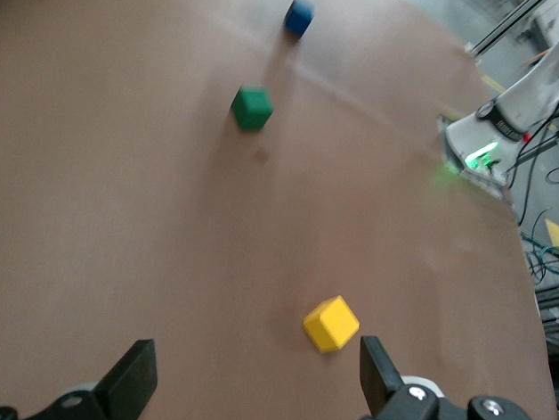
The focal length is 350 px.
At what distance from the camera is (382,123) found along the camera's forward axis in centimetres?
84.6

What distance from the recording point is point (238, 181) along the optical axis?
56.3cm

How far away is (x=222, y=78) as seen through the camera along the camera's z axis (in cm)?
65.3

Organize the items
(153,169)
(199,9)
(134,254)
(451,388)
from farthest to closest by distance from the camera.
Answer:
(199,9) → (451,388) → (153,169) → (134,254)

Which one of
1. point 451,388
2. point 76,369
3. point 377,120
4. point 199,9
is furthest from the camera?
point 377,120

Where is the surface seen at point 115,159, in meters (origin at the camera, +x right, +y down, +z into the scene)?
(-0.229, -0.071, 0.479)

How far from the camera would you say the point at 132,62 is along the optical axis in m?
0.566

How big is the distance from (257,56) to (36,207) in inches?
20.37

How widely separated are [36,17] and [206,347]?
541mm

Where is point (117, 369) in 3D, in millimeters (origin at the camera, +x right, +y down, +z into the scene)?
(-59, 57, 123)

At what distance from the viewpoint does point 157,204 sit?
480 mm

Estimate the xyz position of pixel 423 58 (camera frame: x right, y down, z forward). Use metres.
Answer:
(0.483, -0.509, 1.154)

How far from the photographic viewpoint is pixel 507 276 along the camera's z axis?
809 millimetres

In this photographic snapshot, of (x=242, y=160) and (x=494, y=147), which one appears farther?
(x=494, y=147)

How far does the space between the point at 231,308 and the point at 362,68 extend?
744 mm

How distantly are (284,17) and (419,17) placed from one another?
752 millimetres

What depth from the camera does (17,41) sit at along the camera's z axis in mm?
487

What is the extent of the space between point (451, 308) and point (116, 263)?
0.604 metres

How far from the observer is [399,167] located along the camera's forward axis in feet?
2.615

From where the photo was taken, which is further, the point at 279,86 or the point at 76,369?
the point at 279,86

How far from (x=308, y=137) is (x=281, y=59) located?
0.212 m

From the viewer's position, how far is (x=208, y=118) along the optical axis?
1.941 ft

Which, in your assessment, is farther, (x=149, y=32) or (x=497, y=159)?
(x=497, y=159)
